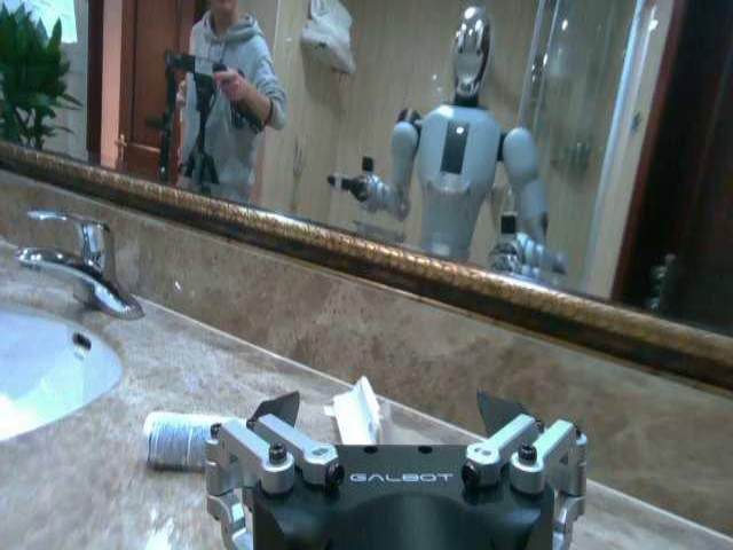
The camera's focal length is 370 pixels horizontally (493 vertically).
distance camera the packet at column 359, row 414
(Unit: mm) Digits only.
472
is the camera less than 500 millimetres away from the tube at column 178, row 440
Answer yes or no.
Yes.
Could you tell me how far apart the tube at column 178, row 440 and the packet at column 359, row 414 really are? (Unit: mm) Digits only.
205
